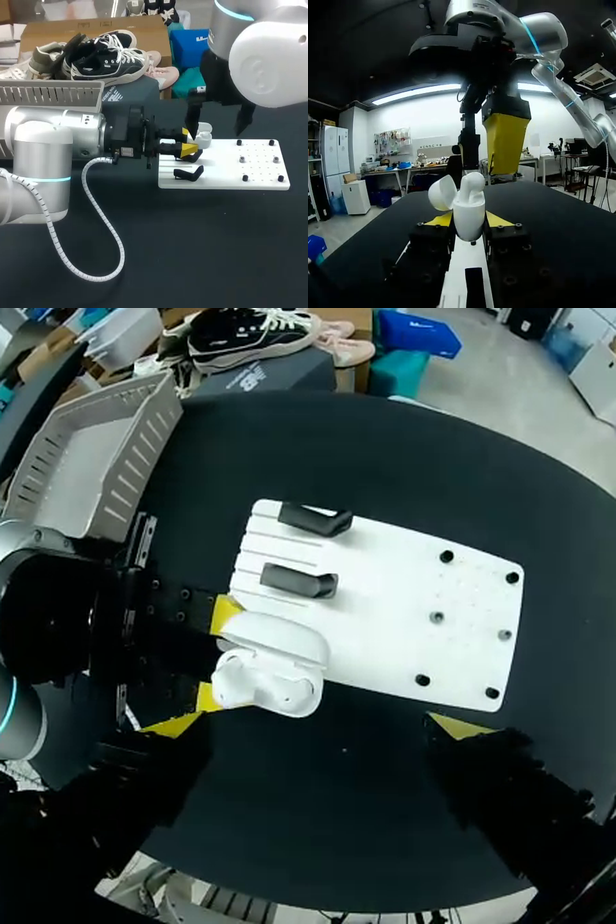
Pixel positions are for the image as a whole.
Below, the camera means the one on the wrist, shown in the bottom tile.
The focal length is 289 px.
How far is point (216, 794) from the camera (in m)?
0.268
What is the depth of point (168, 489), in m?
0.303
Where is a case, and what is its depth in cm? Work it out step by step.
Location: (271, 670)
Opposite edges: (220, 657), (322, 674)
Apparent span = √((322 − 220)² + (674 − 657)²) = 103 px
Real span ≈ 4.6 cm
Distance = focal length × real span / apparent span = 289 × 4.6 / 103 = 12.9 cm
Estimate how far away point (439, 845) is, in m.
0.243
